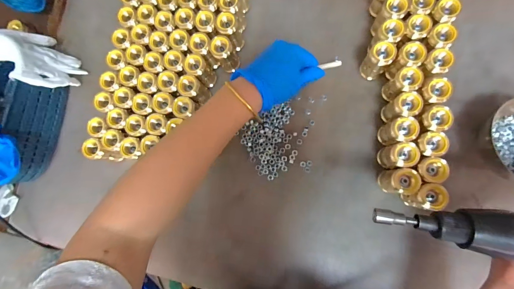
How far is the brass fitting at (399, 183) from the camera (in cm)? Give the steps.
Opposite edges: (377, 182), (422, 182)
Physical size ≈ 5.8 cm
Size in pixels = 422 − 377 = 45 px
Focal length ≈ 260 px
Distance from the camera = focal length × physical size ÷ size in pixels = 260 × 5.8 ÷ 45 = 33.5 cm
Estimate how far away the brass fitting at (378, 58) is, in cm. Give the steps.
Opposite edges: (394, 44), (362, 77)
Physical size ≈ 6.3 cm
Size in pixels = √((394 − 362)² + (77 − 44)²) = 46 px
Distance from the camera = focal length × physical size ÷ size in pixels = 260 × 6.3 ÷ 46 = 35.6 cm
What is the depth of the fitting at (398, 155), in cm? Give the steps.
Opposite edges: (376, 157), (420, 153)
Physical size ≈ 5.7 cm
Size in pixels = √((420 − 376)² + (157 − 153)²) = 44 px
Distance from the camera = focal length × physical size ÷ size in pixels = 260 × 5.7 ÷ 44 = 33.7 cm
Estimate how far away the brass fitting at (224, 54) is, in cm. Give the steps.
Opposite edges: (212, 38), (237, 68)
Physical size ≈ 5.9 cm
Size in pixels = √((237 − 212)² + (68 − 38)²) = 39 px
Distance from the camera = focal length × physical size ÷ size in pixels = 260 × 5.9 ÷ 39 = 39.3 cm
